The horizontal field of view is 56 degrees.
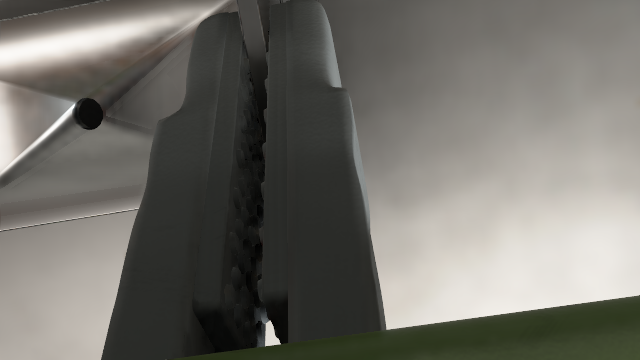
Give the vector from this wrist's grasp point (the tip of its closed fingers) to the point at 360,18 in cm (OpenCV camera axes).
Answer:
(2.2, -0.3, 1.9)

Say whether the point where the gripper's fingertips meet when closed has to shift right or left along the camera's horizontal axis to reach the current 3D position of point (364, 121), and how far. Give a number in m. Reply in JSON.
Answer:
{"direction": "right", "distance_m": 0.023}

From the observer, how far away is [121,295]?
0.073 m

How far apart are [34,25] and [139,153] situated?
3.8 cm

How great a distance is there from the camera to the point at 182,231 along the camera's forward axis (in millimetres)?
78

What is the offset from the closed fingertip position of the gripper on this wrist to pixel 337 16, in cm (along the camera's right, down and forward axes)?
(1.6, -0.4, 1.9)

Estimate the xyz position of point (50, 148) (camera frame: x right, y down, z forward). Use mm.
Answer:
(-65, -8, 148)

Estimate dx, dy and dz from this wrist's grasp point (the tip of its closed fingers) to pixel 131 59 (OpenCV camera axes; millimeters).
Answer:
(-33, 11, 2)

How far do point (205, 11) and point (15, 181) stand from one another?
0.063 m

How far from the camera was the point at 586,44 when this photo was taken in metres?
0.157

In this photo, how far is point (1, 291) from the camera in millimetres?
180

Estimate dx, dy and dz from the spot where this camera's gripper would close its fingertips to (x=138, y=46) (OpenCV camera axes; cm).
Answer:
(-3.1, 0.8, 0.1)

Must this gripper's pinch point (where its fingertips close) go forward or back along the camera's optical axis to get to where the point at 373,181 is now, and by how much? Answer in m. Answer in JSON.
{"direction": "forward", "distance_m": 0.026}

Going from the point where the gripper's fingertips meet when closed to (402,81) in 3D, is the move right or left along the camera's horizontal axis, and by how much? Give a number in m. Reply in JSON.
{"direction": "right", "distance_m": 0.033}

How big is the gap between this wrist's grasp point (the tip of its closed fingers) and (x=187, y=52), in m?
0.022

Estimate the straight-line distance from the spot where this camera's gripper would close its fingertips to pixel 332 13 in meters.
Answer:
0.024

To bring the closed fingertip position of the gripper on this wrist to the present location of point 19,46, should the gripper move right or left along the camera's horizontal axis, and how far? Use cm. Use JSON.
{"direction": "left", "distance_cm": 6.0}

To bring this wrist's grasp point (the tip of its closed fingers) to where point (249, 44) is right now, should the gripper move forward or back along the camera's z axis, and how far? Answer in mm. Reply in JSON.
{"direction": "back", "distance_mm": 31}

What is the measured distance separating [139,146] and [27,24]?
0.038 meters

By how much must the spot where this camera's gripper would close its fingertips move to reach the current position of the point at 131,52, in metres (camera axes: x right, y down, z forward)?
(-0.033, 0.009, 0.002)
